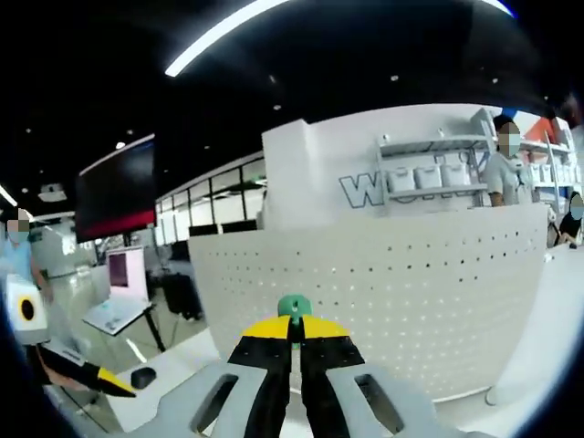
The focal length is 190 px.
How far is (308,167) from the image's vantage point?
2634mm

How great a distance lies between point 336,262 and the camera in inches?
10.06

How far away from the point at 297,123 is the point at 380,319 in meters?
2.927

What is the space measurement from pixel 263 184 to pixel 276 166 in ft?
3.406

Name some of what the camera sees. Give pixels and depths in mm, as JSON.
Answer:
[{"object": "green hook", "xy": [295, 307], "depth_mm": 126}, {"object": "pegboard", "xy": [383, 301], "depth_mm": 229}]

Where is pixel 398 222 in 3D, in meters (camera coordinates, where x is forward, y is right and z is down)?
(0.213, 0.126, -0.005)

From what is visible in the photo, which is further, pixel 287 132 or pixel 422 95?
pixel 287 132

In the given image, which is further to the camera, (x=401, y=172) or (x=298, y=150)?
(x=298, y=150)

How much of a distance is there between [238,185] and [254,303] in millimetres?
4056

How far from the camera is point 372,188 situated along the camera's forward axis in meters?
2.486

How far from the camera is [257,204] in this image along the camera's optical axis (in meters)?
3.890

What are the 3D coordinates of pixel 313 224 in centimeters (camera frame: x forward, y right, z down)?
(269.5, 25.1, -2.9)

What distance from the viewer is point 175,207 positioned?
16.509 ft

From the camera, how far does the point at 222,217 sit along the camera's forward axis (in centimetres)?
438.8

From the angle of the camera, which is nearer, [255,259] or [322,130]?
[255,259]

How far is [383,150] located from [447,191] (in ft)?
2.839

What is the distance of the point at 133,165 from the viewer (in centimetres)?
50.3

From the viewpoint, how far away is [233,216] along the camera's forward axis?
422.8 centimetres
